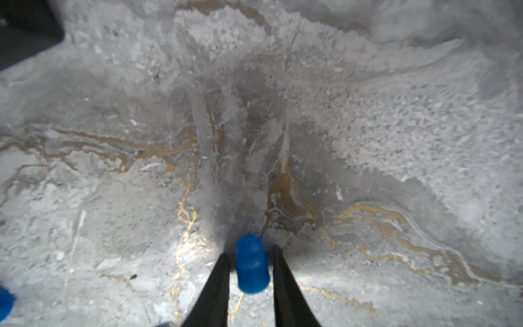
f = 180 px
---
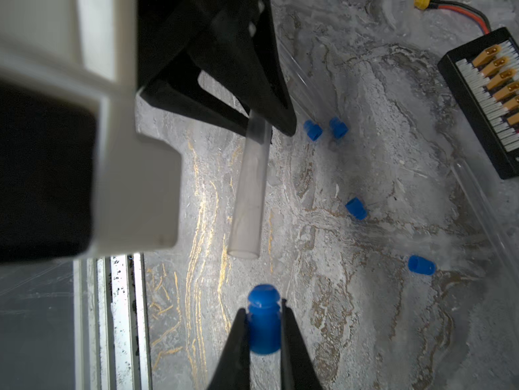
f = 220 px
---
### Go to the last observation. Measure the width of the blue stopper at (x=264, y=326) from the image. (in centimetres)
The blue stopper at (x=264, y=326) is approximately 1.2 centimeters in width.

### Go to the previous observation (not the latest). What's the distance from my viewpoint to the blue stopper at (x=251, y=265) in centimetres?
The range from the camera to the blue stopper at (x=251, y=265) is 8.4 centimeters.

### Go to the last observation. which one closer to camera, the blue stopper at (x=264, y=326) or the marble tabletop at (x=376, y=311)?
Of the blue stopper at (x=264, y=326) and the marble tabletop at (x=376, y=311), the one in front from the camera's view is the blue stopper.

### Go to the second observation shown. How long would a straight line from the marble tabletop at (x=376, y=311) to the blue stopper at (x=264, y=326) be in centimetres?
A string stretched from the marble tabletop at (x=376, y=311) to the blue stopper at (x=264, y=326) would measure 19.9 centimeters.

